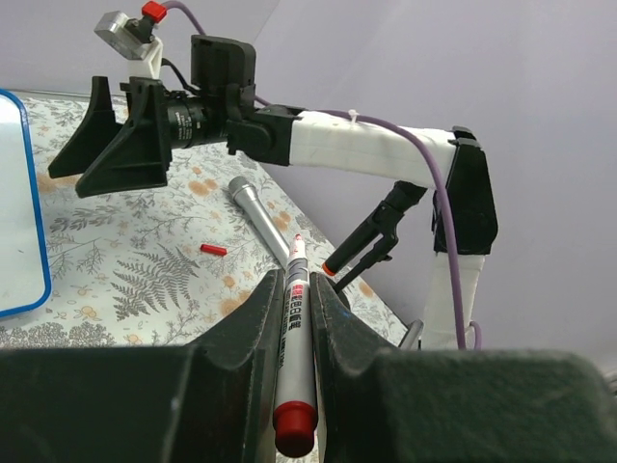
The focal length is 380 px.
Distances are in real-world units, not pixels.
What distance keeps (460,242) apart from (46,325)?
0.446m

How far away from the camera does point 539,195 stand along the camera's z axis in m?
0.696

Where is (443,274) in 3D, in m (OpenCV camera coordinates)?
(0.173, 0.048, 0.457)

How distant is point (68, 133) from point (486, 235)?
2.017 feet

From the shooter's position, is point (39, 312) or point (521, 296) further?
point (521, 296)

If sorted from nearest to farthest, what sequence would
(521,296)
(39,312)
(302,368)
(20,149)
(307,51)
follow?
1. (302,368)
2. (20,149)
3. (39,312)
4. (521,296)
5. (307,51)

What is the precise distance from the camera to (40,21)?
1.843ft

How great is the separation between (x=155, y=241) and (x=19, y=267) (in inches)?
8.05

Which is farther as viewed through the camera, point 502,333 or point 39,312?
point 502,333

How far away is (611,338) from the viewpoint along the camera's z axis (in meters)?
0.693

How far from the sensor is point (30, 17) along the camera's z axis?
0.548 m

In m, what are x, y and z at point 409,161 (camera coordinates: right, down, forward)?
(0.118, -0.080, 0.413)

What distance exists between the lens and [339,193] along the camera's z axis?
888mm

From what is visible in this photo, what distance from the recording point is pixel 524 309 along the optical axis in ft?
2.473

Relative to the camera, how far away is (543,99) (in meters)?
0.659

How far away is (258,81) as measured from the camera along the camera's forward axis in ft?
3.043

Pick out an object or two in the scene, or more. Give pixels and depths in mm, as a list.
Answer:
- marker [295, 357]: 97 mm

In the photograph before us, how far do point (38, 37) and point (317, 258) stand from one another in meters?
0.604
